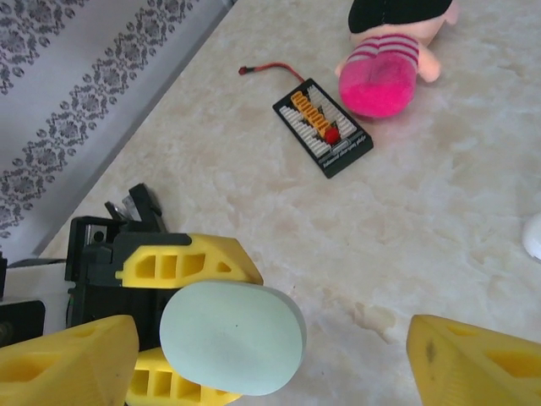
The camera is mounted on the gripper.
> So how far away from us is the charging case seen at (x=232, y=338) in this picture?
approx. 12.7 centimeters
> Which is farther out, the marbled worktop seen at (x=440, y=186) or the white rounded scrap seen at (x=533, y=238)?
the marbled worktop
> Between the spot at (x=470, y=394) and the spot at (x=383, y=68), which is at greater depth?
the spot at (x=383, y=68)
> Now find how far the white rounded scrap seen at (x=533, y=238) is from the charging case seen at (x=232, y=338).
approx. 27.6 centimeters
